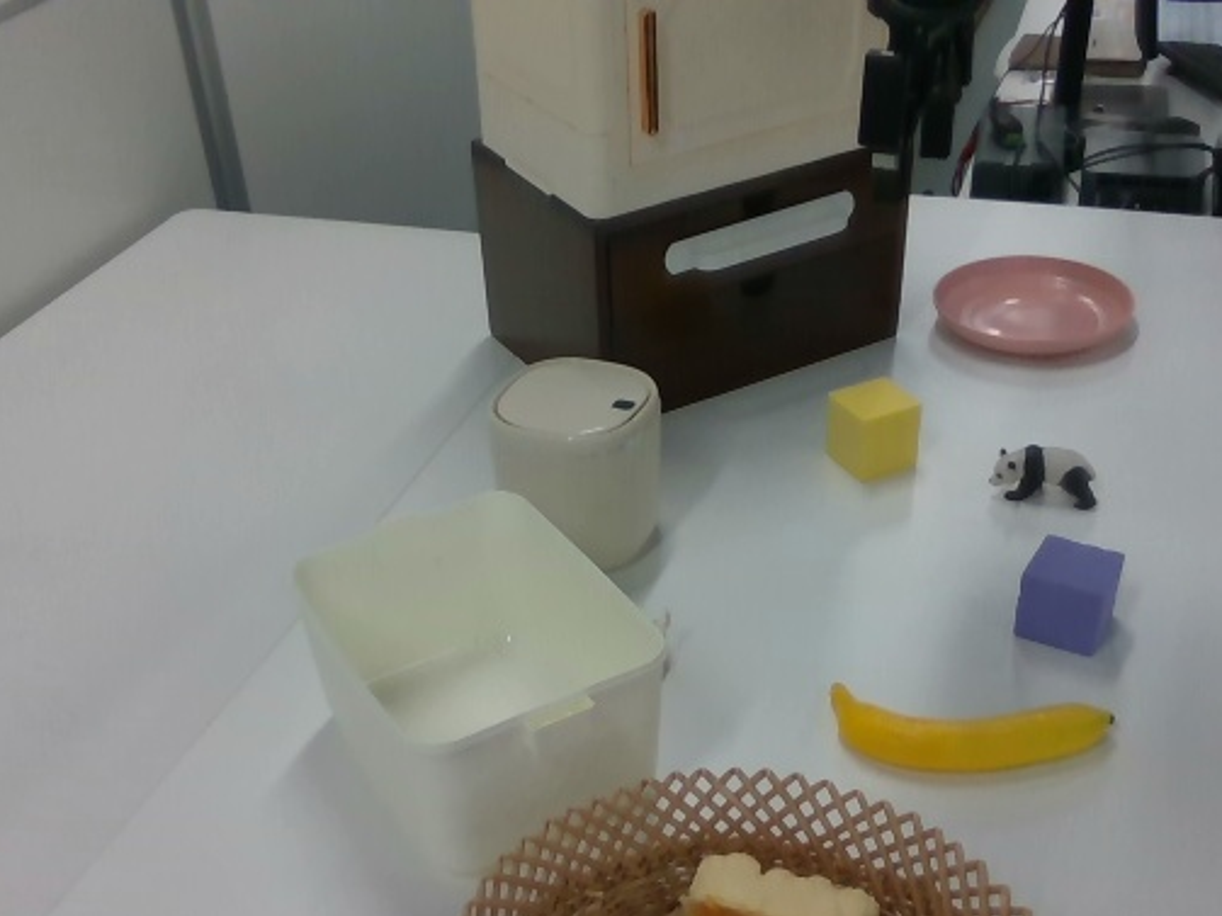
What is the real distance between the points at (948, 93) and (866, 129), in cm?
11.4
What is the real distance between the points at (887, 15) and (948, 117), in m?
0.12
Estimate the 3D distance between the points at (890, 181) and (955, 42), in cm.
10.1
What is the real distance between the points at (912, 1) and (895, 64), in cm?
4.4
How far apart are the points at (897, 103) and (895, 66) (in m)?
0.02
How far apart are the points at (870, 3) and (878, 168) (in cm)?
10.5
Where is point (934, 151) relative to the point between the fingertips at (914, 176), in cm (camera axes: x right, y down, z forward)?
2.1, -2.5, 2.8
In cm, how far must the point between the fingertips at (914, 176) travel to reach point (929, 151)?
4.3
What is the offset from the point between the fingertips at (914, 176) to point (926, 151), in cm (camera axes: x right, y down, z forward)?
1.6, -2.6, 3.1
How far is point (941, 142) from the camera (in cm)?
106.8
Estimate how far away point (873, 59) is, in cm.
94.9
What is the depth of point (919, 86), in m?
0.98
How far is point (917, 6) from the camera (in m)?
0.95
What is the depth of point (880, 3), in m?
0.96
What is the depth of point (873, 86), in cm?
95.4
